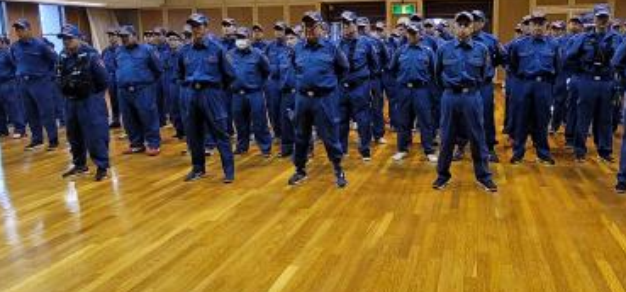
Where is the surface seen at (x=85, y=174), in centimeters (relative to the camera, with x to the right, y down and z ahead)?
(-264, 32, 665)

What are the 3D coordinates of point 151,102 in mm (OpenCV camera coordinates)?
(-2114, -590, 7408)

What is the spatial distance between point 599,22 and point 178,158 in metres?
5.60

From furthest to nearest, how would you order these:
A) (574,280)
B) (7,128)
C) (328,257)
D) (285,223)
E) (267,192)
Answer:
(7,128) > (267,192) > (285,223) > (328,257) > (574,280)

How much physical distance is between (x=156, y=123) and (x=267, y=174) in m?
2.24

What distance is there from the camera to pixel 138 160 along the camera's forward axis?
24.3 feet

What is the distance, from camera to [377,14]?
16351mm

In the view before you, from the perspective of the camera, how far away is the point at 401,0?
1569cm

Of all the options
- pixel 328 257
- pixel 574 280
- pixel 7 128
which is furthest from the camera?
pixel 7 128

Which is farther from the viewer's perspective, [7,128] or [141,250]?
[7,128]

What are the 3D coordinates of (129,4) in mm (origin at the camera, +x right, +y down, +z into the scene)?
(-5472, -4332, 16789)

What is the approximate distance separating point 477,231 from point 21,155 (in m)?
6.78

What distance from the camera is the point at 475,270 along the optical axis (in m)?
3.32

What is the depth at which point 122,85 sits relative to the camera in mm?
7422

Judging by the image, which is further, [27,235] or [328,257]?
[27,235]

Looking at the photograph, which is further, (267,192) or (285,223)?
(267,192)

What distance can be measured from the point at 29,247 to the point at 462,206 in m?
3.46

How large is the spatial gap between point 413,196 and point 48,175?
4.38 m

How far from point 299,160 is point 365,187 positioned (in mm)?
795

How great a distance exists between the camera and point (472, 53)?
497 centimetres

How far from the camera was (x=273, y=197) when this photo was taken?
5263 millimetres

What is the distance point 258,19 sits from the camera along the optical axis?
679 inches

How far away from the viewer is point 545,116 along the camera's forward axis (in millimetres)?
6054
